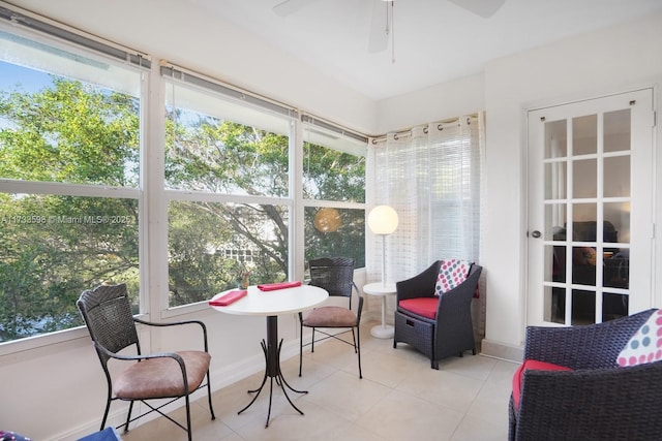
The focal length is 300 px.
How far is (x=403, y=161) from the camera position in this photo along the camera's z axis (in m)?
3.60

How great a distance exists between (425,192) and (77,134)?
3.03 metres

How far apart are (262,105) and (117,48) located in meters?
1.06

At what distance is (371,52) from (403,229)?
200 centimetres

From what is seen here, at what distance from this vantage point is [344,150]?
3.68 m

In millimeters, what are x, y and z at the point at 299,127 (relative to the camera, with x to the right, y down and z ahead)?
(-311, -917, 2986)

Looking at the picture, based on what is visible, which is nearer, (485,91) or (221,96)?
(221,96)

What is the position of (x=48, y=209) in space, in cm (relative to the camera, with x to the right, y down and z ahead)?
(-152, -6, 162)

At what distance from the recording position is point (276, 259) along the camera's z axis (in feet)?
9.30

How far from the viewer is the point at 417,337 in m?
2.73

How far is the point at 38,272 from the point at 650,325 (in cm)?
299

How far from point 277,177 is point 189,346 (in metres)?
1.55

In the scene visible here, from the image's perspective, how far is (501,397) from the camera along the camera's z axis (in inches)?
84.2

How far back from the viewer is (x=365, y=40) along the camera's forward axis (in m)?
2.54

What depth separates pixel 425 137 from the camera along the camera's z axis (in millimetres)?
3416

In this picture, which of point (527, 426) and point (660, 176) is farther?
point (660, 176)

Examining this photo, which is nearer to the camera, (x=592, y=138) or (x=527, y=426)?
(x=527, y=426)

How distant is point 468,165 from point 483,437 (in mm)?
2331

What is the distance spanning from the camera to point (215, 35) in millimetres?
2223

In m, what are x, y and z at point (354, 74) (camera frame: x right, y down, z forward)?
(0.24, -1.52, 3.16)

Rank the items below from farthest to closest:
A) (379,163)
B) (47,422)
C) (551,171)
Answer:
(379,163), (551,171), (47,422)

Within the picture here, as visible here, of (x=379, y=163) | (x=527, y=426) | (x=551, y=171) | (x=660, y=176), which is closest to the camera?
(x=527, y=426)

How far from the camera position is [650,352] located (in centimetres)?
128
